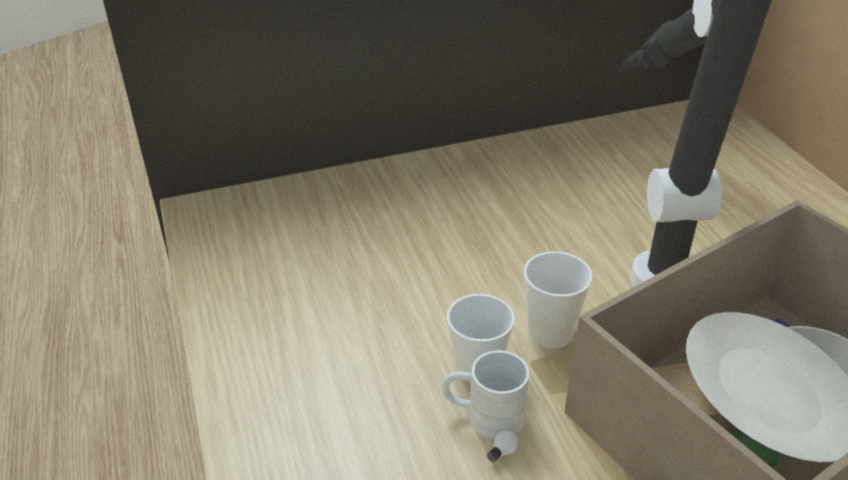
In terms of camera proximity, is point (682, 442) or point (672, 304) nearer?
point (682, 442)

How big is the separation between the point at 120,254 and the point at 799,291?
1956mm

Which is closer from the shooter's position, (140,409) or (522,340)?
(522,340)

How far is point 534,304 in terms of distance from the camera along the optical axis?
3.687 feet

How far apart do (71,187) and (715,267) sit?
230.5 centimetres

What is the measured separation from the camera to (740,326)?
107.1 cm

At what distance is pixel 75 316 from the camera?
2313 mm

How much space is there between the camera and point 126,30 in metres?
1.258

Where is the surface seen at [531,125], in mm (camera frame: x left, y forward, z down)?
(-206, 1615, -219)

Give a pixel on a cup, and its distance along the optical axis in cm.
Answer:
(478,324), 114.4 cm

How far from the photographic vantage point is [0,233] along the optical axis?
260.2 cm

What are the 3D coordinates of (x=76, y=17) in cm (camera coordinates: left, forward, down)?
(152.8, 371.1, -97.8)

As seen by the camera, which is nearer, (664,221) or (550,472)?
(550,472)

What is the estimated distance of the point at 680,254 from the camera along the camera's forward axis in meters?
1.198

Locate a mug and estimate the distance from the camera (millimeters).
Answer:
[489,403], 1010 millimeters

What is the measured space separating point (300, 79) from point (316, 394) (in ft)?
1.825

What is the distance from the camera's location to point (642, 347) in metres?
1.094

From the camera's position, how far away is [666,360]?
1146 millimetres

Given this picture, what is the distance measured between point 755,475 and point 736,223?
2.138 feet
